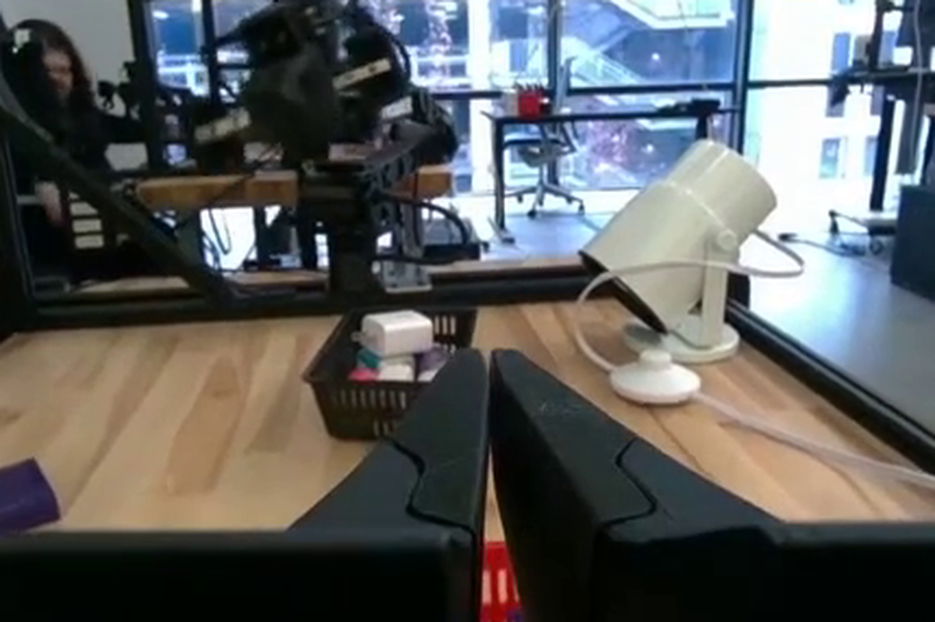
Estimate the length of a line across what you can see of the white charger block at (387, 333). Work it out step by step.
Physical size ≈ 5.9 cm
Edge pixels: (359, 333), (433, 333)
Apparent size = 433 − 359 = 74 px
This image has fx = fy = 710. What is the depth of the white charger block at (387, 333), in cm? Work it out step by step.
Depth = focal length × physical size ÷ apparent size = 710 × 5.9 ÷ 74 = 56.6 cm
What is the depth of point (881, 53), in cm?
359.1
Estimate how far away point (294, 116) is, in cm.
54.4
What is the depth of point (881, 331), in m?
2.65
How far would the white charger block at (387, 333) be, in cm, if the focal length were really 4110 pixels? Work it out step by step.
Depth = focal length × physical size ÷ apparent size = 4110 × 5.9 ÷ 74 = 327.7 cm
